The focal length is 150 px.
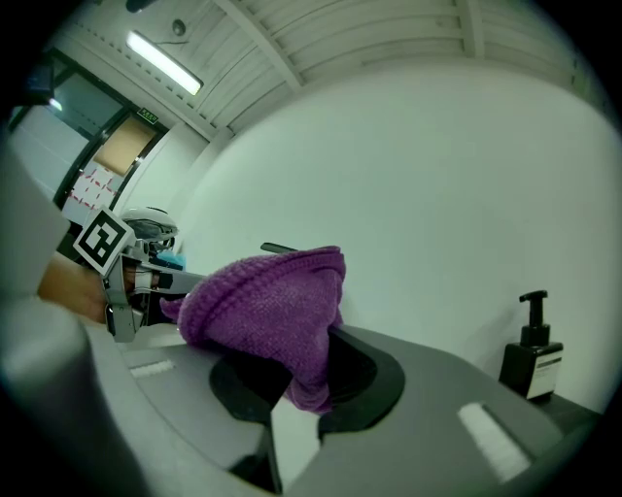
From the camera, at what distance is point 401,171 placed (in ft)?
0.90

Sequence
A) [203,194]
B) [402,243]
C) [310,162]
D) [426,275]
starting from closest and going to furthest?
[426,275] → [402,243] → [310,162] → [203,194]

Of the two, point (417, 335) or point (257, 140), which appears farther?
point (257, 140)

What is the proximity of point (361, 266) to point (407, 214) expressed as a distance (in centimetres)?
13.1

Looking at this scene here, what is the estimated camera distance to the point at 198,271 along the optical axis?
1.911 ft

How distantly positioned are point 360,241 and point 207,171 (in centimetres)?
212.4

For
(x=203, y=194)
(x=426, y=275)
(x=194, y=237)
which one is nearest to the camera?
(x=426, y=275)

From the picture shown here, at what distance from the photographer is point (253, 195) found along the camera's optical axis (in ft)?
1.79

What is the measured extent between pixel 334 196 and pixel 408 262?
217 millimetres

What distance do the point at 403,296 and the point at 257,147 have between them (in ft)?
3.53

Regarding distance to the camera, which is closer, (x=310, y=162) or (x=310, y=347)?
(x=310, y=347)

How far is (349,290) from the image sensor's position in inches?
9.63

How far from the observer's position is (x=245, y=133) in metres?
1.27

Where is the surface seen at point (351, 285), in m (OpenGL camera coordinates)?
(0.068, -0.066, -0.246)

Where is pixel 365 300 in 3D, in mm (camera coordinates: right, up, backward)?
(88, -86, -225)

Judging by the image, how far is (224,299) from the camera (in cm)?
6.4

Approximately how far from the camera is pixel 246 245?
17.36 inches

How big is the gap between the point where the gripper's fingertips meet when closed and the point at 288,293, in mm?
39

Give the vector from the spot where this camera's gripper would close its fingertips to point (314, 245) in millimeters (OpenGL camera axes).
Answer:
(12, 59, -208)

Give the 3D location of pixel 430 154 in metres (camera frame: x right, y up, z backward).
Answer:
(0.273, 0.215, -0.251)

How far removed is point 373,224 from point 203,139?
2.65m

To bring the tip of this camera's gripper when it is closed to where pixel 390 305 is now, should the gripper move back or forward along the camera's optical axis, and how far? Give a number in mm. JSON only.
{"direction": "forward", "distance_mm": 98}

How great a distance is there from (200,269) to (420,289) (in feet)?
2.55

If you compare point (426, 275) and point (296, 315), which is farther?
point (426, 275)

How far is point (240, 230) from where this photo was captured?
19.51 inches

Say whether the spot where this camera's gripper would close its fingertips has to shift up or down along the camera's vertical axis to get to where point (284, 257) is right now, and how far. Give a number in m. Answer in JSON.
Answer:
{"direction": "up", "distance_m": 0.047}

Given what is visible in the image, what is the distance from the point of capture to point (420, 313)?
0.18 metres
